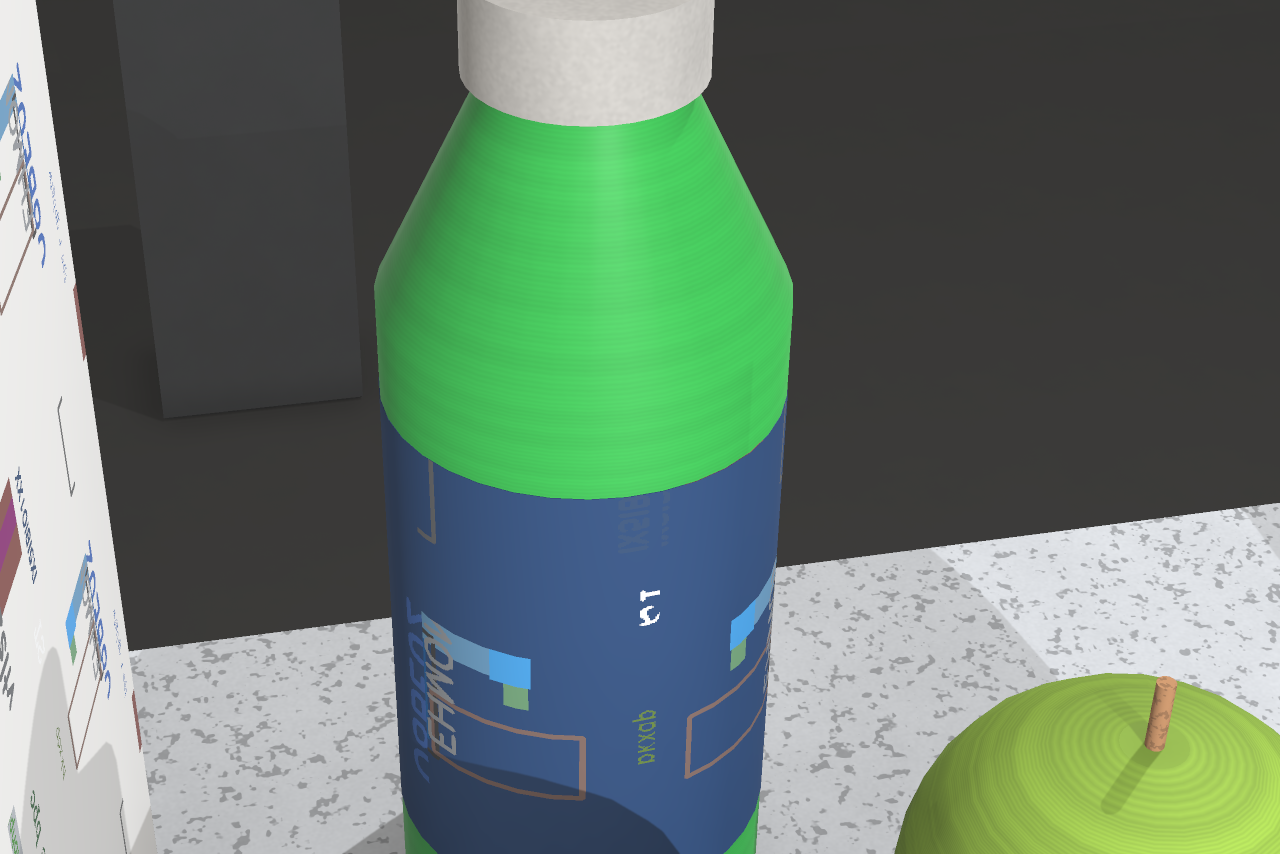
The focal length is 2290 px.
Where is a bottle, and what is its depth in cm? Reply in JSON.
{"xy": [582, 446], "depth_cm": 27.1}
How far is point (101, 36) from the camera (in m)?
2.50
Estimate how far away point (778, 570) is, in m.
0.40
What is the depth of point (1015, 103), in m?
2.41
